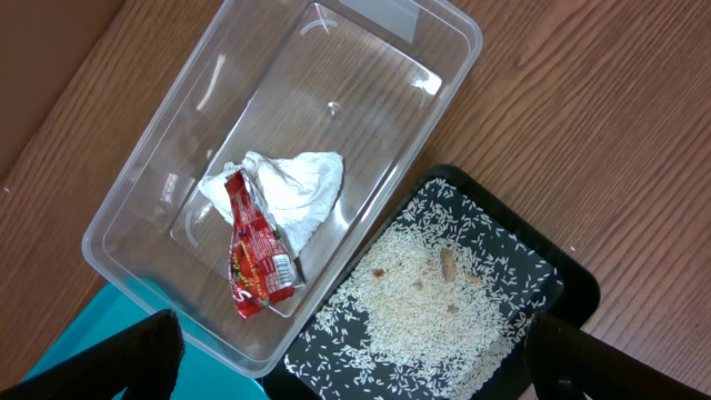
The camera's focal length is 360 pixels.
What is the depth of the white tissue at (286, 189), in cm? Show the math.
True size ≈ 11.3 cm
Opposite edges: (228, 162), (329, 210)
Size in pixels = √((329 − 228)² + (210 − 162)²) = 112 px
Distance from the camera = focal length × true size / size in pixels = 360 × 11.3 / 112 = 36.3 cm
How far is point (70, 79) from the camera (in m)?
0.394
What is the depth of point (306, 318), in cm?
27.9
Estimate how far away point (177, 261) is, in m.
0.379
